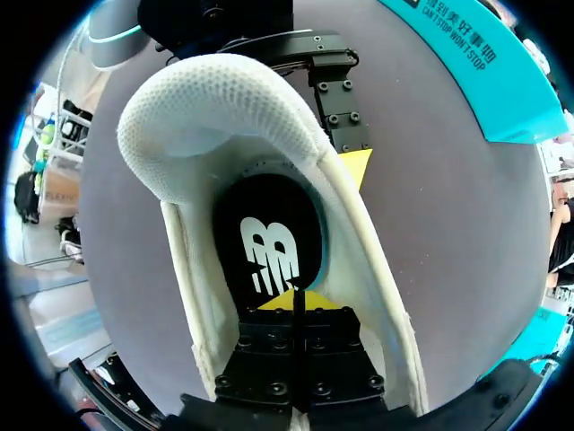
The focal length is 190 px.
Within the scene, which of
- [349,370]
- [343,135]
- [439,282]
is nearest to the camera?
[349,370]

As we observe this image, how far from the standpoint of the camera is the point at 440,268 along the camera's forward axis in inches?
5.28

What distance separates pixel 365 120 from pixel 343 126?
0.237 ft

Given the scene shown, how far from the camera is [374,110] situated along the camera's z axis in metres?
0.138

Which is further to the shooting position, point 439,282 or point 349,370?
point 439,282

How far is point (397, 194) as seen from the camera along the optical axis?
13.7 cm

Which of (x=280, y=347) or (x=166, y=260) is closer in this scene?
(x=280, y=347)

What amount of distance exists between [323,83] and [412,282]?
160mm

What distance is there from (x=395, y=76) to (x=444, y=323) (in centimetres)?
26.5

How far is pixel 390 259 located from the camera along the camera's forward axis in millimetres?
136

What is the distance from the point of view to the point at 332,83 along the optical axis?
0.081 meters

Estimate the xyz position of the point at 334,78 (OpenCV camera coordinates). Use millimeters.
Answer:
(19, -78, 81)

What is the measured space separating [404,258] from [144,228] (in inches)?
9.71

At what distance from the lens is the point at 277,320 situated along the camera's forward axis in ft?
0.254

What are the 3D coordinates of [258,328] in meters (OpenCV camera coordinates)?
(-0.018, 0.047, 0.072)

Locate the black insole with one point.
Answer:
[269, 238]

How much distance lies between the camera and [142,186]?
0.147 m

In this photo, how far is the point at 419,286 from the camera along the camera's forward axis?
0.443ft
